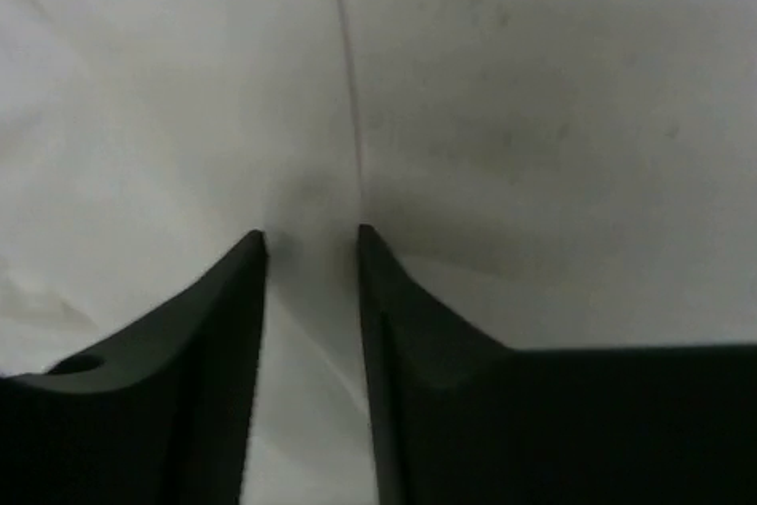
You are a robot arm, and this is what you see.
how far till the fingertips are even with the white fabric near [85, 34]
0.069 m
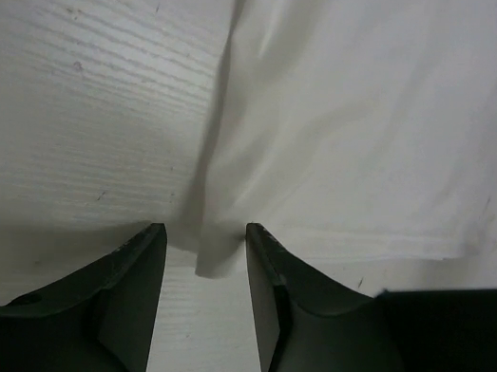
how far till the fingertips are even with the white fabric near [374, 106]
0.093 m
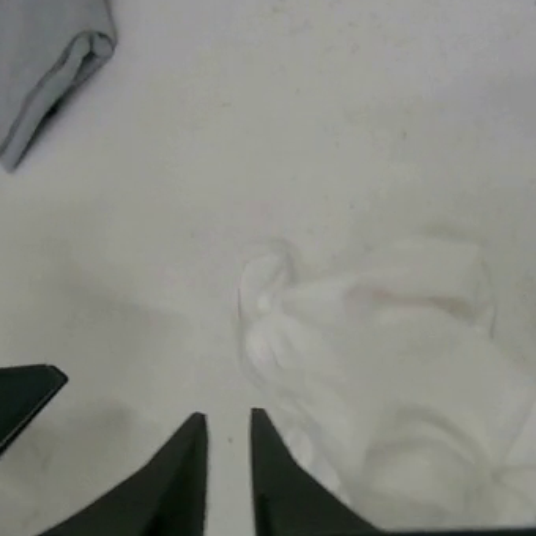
how far till the fingertips are even with the white fabric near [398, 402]
0.078 m
